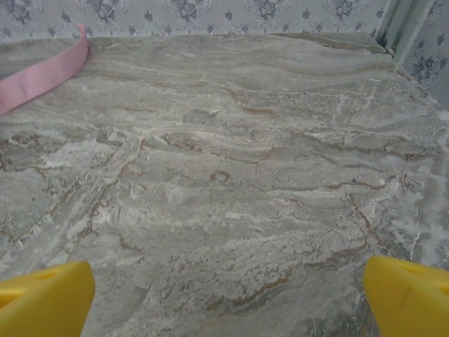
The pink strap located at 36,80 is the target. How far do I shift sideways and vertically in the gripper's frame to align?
left 19.2 cm, then up 3.6 cm

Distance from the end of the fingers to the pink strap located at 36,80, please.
29.4 cm

